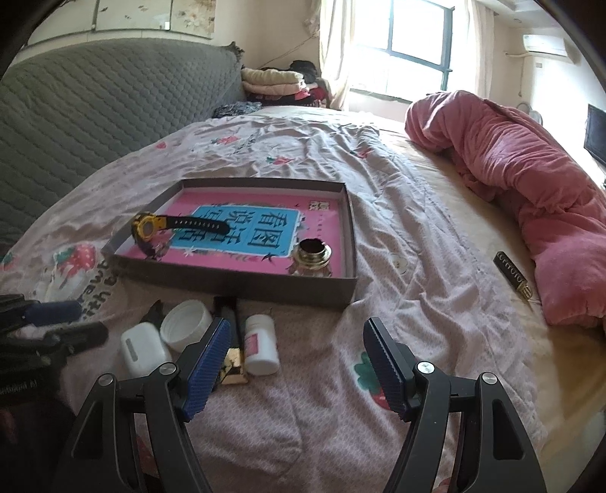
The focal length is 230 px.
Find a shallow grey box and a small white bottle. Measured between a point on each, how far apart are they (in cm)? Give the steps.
Shallow grey box: pixel (235, 282), depth ~ 20.9 cm
Small white bottle: pixel (261, 345), depth ~ 16.9 cm
Offset across the image ~ 5.4 cm
Depth offset = 20.9 - 16.9 = 4.0 cm
Straight-line distance = sqrt(offset across the image**2 + depth offset**2) = sqrt(5.4**2 + 4.0**2) = 6.7 cm
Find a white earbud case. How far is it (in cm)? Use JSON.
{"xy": [141, 347], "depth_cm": 15.9}
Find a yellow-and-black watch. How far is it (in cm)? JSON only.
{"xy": [151, 227], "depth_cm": 27.6}
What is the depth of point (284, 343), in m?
0.193
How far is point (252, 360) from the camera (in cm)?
15.9
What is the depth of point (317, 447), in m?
0.121
